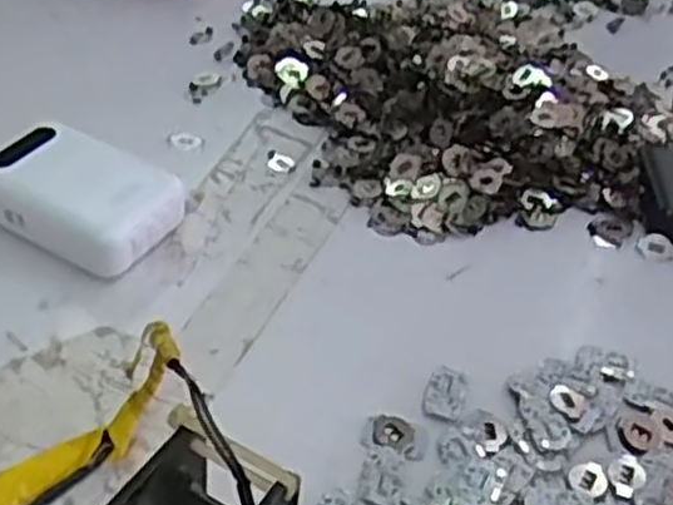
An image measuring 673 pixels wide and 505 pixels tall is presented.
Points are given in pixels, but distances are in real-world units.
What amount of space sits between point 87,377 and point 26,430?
1.46 inches

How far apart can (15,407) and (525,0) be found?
53.9 cm

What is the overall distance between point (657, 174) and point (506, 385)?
0.189 meters

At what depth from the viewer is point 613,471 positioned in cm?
41.3

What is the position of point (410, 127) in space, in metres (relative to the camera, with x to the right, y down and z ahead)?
(0.048, -0.081, 0.581)

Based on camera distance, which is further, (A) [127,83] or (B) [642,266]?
(A) [127,83]

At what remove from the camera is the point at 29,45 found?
0.620m

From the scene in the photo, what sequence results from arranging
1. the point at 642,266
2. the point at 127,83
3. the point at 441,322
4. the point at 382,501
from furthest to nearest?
1. the point at 127,83
2. the point at 642,266
3. the point at 441,322
4. the point at 382,501

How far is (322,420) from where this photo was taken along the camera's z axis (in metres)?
0.430

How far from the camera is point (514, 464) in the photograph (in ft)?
1.341

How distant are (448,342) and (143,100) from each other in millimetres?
271

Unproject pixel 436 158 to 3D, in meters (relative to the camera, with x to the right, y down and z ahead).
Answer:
(0.063, -0.059, 0.563)

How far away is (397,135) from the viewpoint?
0.579m

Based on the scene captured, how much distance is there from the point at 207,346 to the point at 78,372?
6.3 centimetres

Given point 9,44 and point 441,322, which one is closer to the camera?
point 441,322

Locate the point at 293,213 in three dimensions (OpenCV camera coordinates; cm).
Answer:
(-2.5, -2.3, 53.6)

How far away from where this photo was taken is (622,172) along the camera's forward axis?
22.65 inches

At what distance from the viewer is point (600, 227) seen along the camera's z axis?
1.796 ft

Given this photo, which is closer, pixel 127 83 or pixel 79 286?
pixel 79 286

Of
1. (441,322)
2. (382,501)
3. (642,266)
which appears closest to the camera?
(382,501)

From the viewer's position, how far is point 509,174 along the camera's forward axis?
557 millimetres

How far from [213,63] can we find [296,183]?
5.83 inches

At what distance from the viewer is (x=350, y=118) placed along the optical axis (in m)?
0.594
